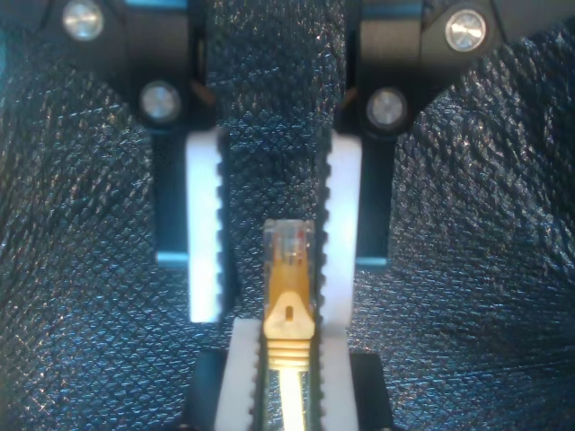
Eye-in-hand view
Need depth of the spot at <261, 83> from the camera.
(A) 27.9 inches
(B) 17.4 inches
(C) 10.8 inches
(B) 17.4 inches
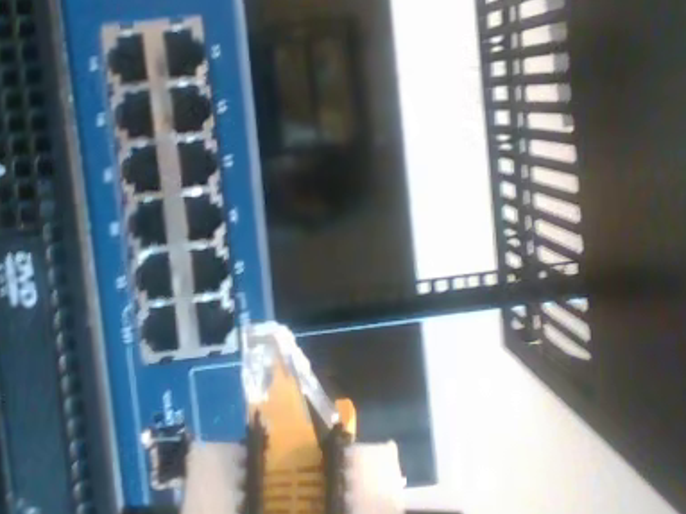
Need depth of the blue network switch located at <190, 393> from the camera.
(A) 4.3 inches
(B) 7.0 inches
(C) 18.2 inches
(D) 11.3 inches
(D) 11.3 inches
